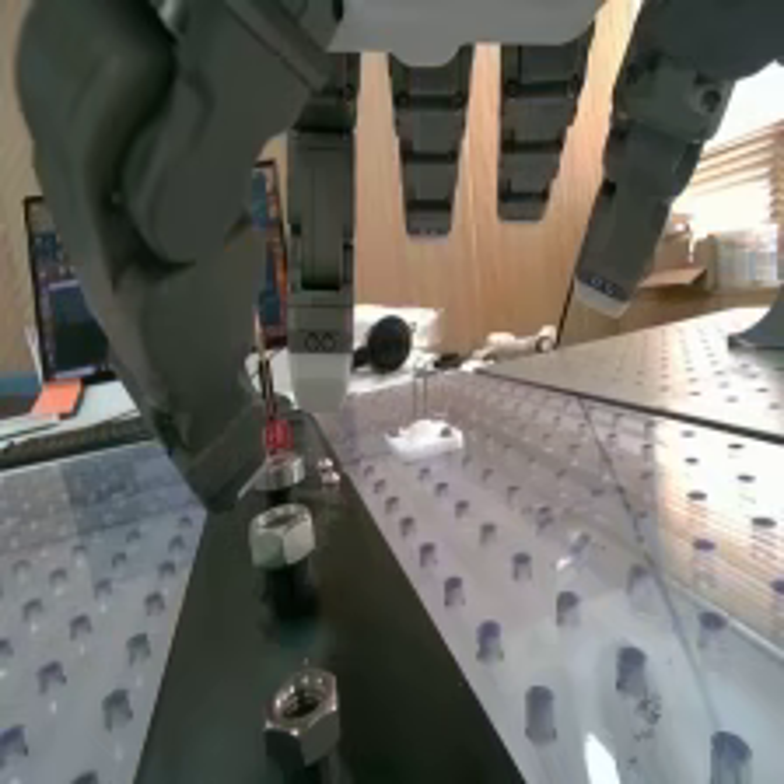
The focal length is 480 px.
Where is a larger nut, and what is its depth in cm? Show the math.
Position in the image: (302, 726)
Opposite edges: (267, 719), (337, 719)
Apparent size = 337 - 267 = 70 px
Physical size ≈ 1.2 cm
Depth = focal length × physical size / apparent size = 480 × 1.2 / 70 = 8.2 cm
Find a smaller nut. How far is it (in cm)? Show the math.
Position in the image: (285, 533)
Opposite edges: (249, 544), (313, 528)
Apparent size = √((313 - 249)² + (544 - 528)²) = 66 px
Physical size ≈ 2.0 cm
Depth = focal length × physical size / apparent size = 480 × 2.0 / 66 = 14.5 cm
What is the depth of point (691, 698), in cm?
10.1
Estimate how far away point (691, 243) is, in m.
2.46
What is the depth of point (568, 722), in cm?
10.1
